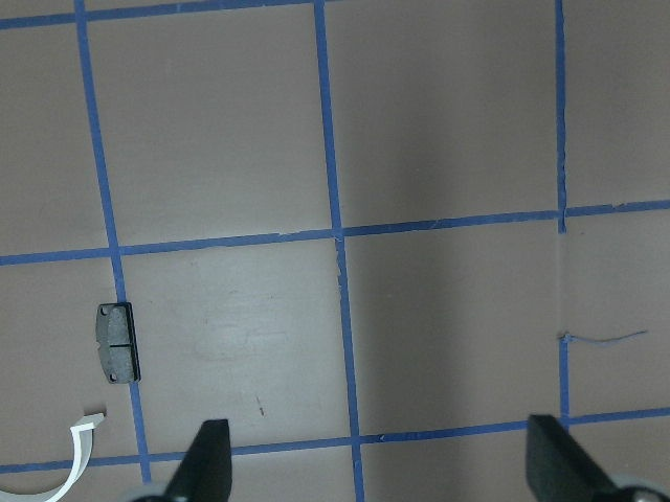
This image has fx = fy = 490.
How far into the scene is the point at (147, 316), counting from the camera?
52.9 cm.
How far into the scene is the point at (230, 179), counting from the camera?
51.1 cm.
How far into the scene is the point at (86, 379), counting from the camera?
53.7 cm.
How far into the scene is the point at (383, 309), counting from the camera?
53.3 cm.
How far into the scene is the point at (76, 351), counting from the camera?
53.2 cm.
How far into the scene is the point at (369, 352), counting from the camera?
53.9 cm.
